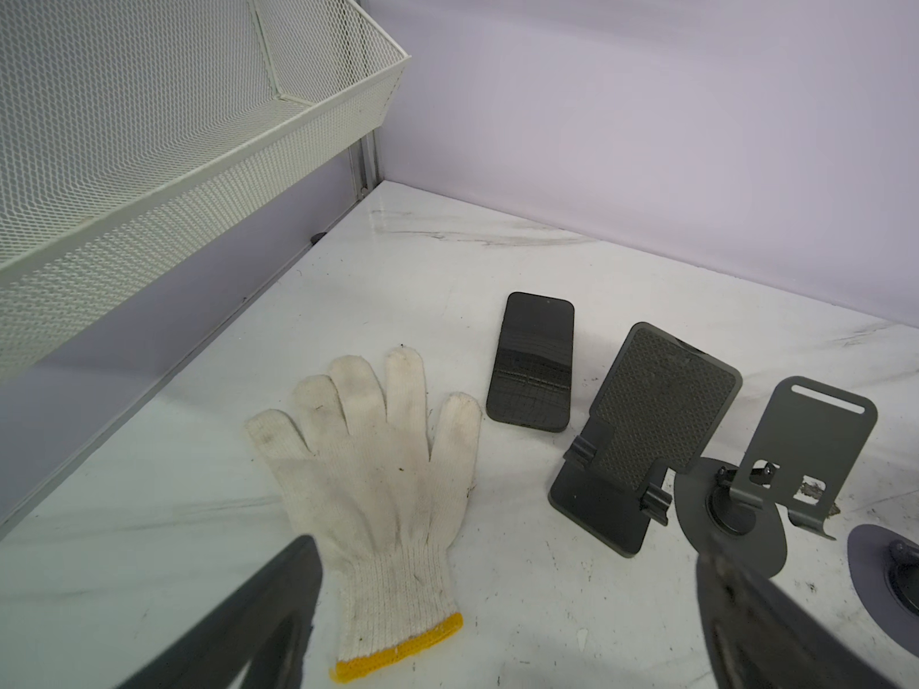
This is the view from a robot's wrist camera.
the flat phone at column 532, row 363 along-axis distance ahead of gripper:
254 millimetres.
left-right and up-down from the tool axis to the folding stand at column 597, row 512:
Right by 60 millimetres and down by 141 millimetres.
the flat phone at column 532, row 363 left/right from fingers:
Right by 17 millimetres.
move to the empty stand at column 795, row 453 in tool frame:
Right by 175 millimetres, down by 80 millimetres and forward by 123 millimetres.
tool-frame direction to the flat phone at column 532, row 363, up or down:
Down.
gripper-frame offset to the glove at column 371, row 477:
Left by 101 millimetres, down by 117 millimetres and forward by 140 millimetres.
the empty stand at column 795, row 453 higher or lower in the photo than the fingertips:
Higher.
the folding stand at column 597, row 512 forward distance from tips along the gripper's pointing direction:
133 millimetres.
